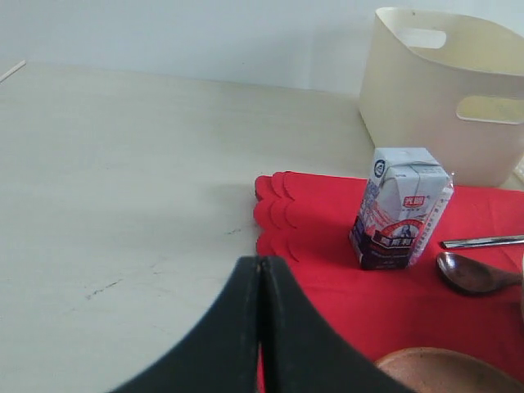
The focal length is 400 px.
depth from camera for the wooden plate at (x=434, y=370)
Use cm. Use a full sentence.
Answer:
Measured from the camera, the wooden plate at (x=434, y=370) is 27.6 centimetres away.
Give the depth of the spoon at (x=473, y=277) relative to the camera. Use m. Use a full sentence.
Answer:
The z-distance from the camera to the spoon at (x=473, y=277) is 0.348 metres.
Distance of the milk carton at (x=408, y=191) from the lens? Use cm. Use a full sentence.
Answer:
The distance from the camera to the milk carton at (x=408, y=191) is 29.5 centimetres.
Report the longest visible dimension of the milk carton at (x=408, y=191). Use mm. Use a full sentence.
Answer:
The maximum extent of the milk carton at (x=408, y=191) is roughly 107 millimetres.
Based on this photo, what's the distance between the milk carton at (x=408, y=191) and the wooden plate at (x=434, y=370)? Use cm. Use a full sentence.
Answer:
distance from the milk carton at (x=408, y=191) to the wooden plate at (x=434, y=370) is roughly 12.2 centimetres
